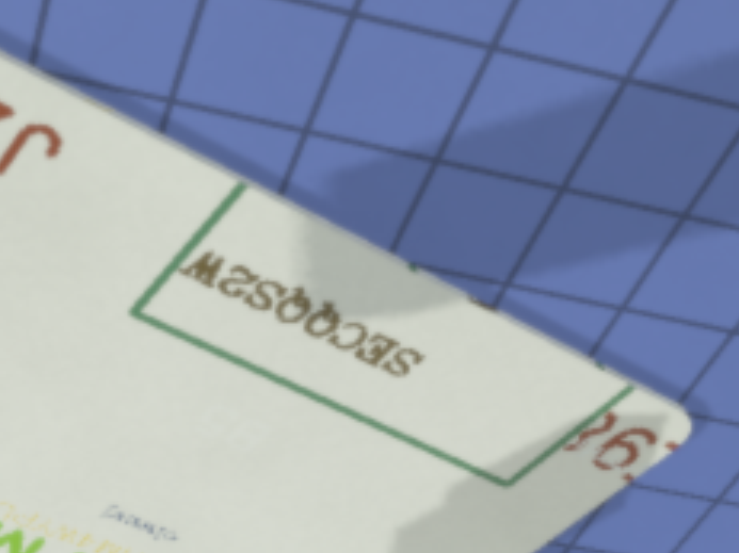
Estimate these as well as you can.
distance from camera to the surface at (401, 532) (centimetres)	12.2
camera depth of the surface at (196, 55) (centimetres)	8.7
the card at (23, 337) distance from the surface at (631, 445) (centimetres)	5.1
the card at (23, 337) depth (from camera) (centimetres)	10.2
